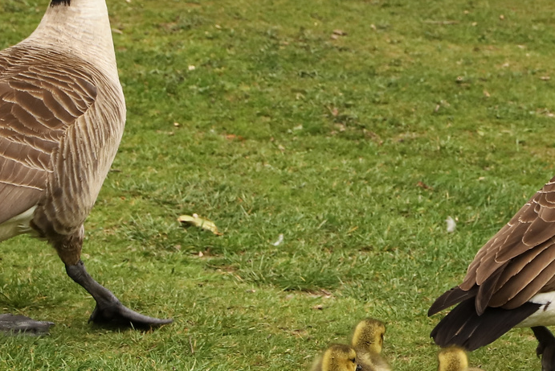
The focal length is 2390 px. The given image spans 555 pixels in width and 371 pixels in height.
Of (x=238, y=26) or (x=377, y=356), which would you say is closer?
(x=377, y=356)

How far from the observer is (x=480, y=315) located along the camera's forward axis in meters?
11.1

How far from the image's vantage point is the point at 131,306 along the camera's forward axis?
13.7 meters

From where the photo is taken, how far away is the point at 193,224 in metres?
16.1

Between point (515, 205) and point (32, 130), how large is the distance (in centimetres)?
630

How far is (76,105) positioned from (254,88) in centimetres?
818

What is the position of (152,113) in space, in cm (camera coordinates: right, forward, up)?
(-102, 1953, 59)

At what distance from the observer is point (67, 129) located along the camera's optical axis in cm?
1232

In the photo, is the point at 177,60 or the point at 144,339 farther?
the point at 177,60

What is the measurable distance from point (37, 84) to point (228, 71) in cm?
858

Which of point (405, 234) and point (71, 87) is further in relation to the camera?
point (405, 234)

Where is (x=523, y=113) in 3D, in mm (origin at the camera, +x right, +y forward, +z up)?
(2184, 21147, 642)

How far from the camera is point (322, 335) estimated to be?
530 inches

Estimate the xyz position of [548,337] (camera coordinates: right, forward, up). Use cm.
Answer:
(140, 1225, -78)

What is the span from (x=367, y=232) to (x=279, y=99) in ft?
13.6

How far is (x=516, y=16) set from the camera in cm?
2562

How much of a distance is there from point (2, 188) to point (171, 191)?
17.2ft

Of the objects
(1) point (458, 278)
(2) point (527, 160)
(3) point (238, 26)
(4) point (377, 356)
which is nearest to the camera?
(4) point (377, 356)

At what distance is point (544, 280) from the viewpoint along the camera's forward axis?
440 inches

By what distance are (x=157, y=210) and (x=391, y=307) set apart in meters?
2.46

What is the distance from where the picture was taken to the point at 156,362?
1200cm

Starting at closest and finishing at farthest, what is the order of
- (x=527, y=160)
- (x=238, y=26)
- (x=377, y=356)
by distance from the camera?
(x=377, y=356) < (x=527, y=160) < (x=238, y=26)

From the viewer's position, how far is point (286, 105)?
20.2 m
